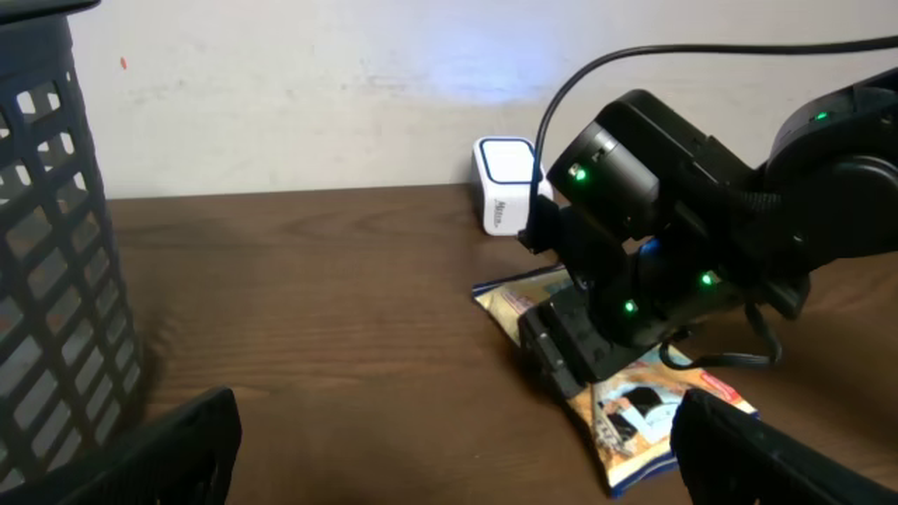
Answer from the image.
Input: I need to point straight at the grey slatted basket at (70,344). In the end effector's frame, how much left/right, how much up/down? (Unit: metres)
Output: Left: 0.20m / down: 0.08m
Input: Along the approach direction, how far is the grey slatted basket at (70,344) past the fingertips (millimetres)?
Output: 123mm
